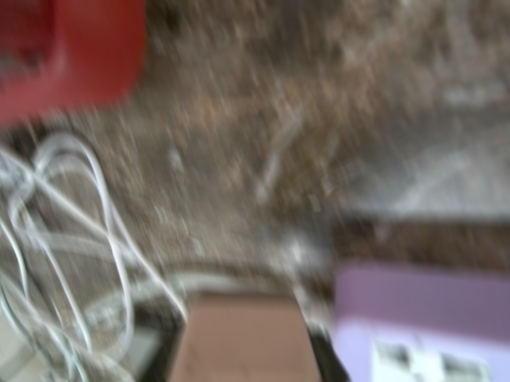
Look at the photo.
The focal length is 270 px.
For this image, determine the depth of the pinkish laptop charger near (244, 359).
71 mm
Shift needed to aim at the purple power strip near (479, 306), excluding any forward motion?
79 mm right, 18 mm up
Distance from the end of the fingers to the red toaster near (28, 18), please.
115 mm
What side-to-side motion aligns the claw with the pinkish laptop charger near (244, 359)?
1 mm right
